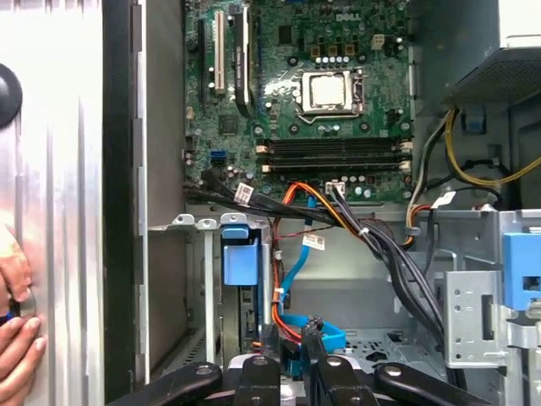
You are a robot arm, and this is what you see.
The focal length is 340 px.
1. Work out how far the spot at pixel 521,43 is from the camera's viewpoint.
Around 8.4 inches.
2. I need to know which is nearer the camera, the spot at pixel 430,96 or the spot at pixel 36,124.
The spot at pixel 430,96.
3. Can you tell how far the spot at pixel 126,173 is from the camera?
Around 8.3 inches.
